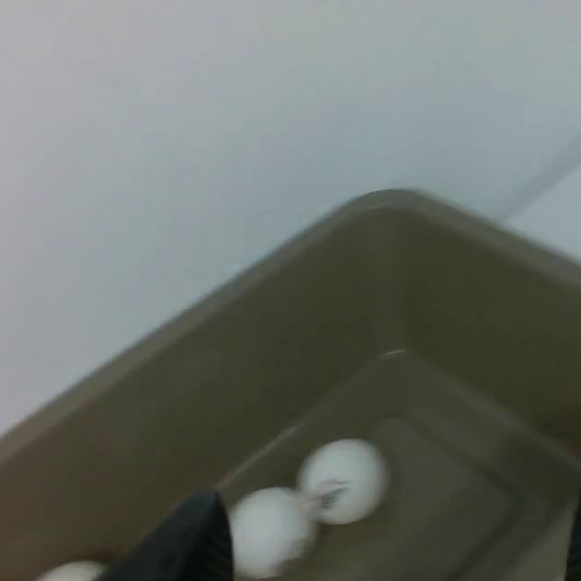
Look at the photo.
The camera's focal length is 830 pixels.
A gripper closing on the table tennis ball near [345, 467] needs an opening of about 41 millimeters.
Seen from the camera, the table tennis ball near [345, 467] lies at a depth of 406 millimeters.
